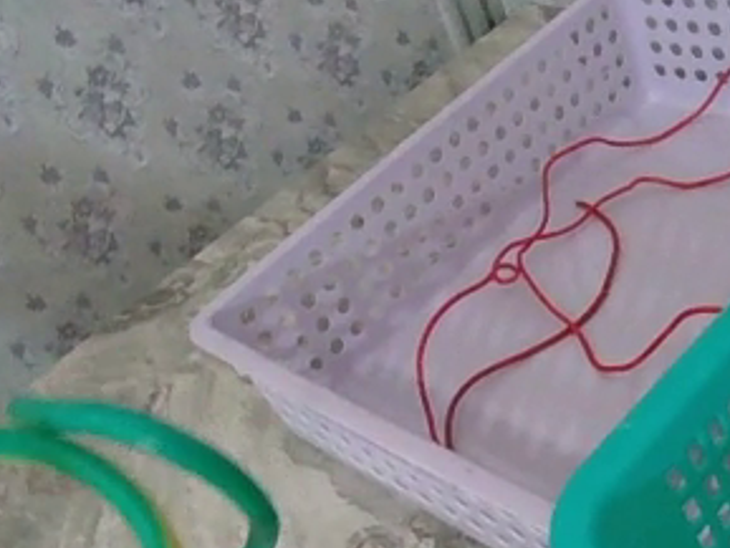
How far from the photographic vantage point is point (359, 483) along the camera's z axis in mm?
460

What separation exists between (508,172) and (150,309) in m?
0.254

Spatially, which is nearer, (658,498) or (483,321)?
(658,498)

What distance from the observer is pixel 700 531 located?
0.934ft

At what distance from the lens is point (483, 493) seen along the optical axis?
0.312 m

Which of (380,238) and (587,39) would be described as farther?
(587,39)

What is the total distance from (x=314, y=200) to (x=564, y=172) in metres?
0.189

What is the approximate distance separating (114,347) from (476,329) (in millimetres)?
251

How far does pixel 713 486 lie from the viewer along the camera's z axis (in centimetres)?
29.1

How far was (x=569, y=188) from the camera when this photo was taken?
1.874 feet

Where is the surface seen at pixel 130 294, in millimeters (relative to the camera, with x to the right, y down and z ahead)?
(-165, 17, 746)

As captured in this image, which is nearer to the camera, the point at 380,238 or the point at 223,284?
the point at 380,238

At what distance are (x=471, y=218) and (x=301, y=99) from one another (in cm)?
27.8

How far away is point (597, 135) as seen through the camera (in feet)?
1.948

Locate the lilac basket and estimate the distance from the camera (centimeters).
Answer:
(380, 243), 51.8 centimeters

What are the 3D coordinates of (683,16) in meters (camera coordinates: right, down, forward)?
(0.182, -0.148, 0.562)

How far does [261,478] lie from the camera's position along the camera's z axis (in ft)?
1.615

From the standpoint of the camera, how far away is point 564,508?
10.41 inches

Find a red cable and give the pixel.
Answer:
(604, 261)
